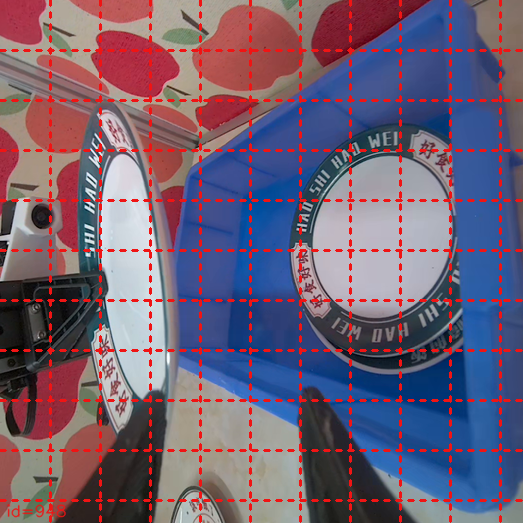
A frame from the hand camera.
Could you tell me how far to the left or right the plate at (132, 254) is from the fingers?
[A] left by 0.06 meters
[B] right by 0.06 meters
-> [A] left by 0.06 meters
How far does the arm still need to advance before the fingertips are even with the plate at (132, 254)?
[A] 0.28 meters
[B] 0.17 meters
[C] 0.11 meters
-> [C] 0.11 meters
